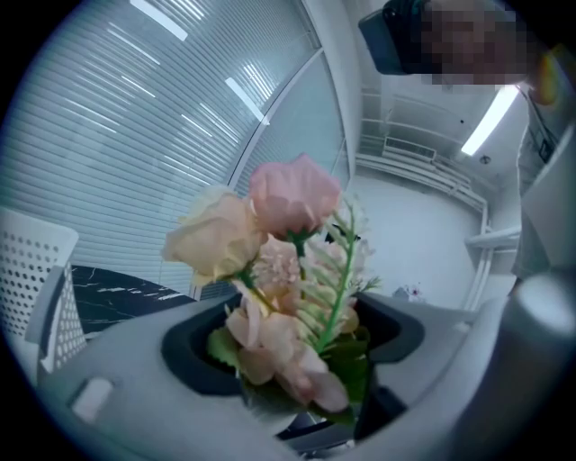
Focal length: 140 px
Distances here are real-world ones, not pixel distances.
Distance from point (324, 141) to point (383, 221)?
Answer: About 2068 millimetres
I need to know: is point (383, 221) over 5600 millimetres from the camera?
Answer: No
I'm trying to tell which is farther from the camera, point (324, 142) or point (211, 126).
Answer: Point (324, 142)
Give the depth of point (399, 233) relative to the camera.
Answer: About 2239 millimetres
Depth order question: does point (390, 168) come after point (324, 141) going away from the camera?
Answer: Yes
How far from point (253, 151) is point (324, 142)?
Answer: About 874 millimetres
